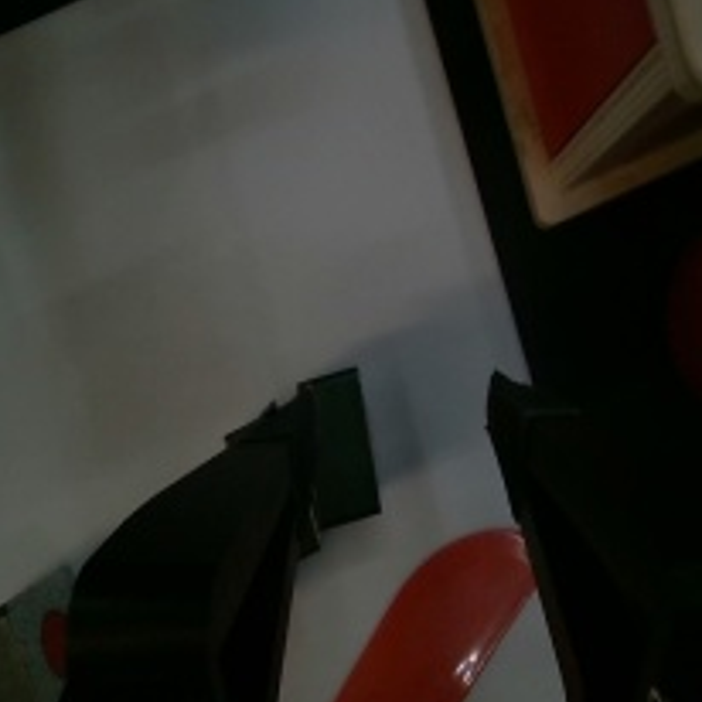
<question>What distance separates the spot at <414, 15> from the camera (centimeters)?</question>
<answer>About 21.2 cm</answer>
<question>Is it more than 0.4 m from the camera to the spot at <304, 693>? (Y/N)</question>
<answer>N</answer>
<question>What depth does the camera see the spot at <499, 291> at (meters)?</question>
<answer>About 0.209 m</answer>
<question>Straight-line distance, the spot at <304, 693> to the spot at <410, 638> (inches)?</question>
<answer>About 1.7 in</answer>
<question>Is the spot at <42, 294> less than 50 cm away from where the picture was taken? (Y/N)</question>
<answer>Y</answer>
